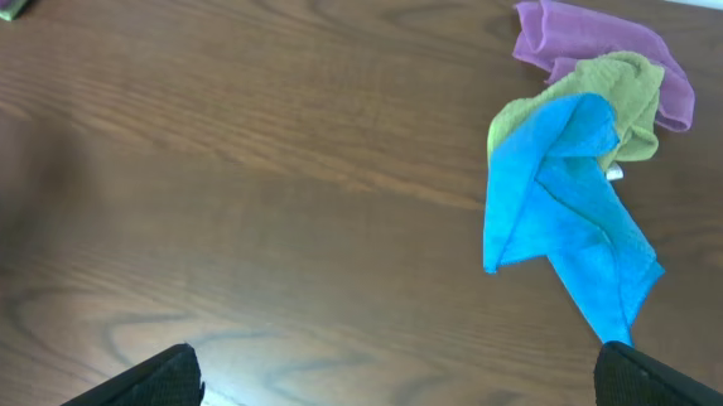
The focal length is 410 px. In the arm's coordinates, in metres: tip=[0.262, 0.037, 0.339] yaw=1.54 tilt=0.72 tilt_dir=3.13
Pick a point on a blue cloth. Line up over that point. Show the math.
Blue cloth: pixel (555, 214)
Spot straight below the gripper: (398, 354)
Error right in the picture ≈ 0.165 m
Error up in the picture ≈ 0.141 m
Picture right, in the arm's axes = (cos(yaw), sin(yaw)) = (cos(1.54), sin(1.54)) = (0.031, 1.000)
Picture up, in the arm's axes = (-sin(yaw), cos(yaw)) = (-1.000, 0.031)
Move = error right · picture right + error up · picture up = 0.165 · (0.031, 1.000) + 0.141 · (-1.000, 0.031) = (-0.136, 0.169) m
Target = tip + move = (0.262, 0.037) + (-0.136, 0.169) = (0.126, 0.206) m
Distance to move = √((-0.136)² + 0.169²) = 0.217 m
Already lined up (within 0.02 m)? 0.217 ≥ 0.02, so no
